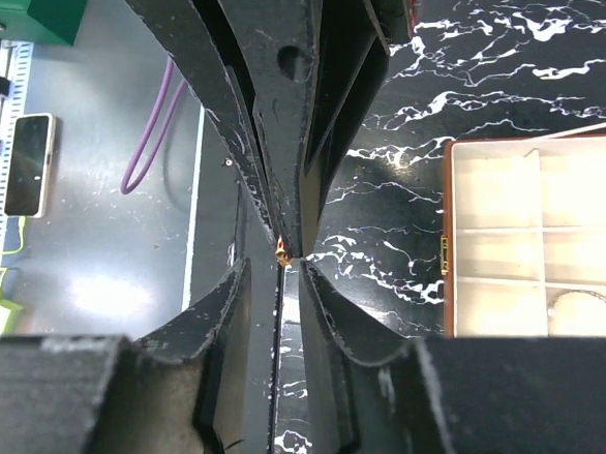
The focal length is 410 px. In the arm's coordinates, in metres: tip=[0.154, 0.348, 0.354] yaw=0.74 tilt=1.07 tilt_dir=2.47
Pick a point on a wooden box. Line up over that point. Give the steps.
Wooden box: at (524, 258)
Going straight down, the gripper lands at: (358, 279)
Gap right in the picture ≈ 0.174 m
Gap up in the picture ≈ 0.020 m
Picture right, in the arm's axes = (cos(yaw), sin(yaw)) = (cos(0.74), sin(0.74)) = (0.738, 0.674)
Picture up, in the arm's axes = (-sin(yaw), cos(yaw)) = (-0.674, 0.738)
Move = gap right · picture right + gap up · picture up = 0.174 · (0.738, 0.674) + 0.020 · (-0.674, 0.738) = (0.115, 0.132) m
Target = tip + move = (0.154, 0.348) + (0.115, 0.132) = (0.269, 0.480) m
Distance to move = √(0.115² + 0.132²) = 0.175 m
Lined up before moving (within 0.02 m)? 0.175 ≥ 0.02, so no
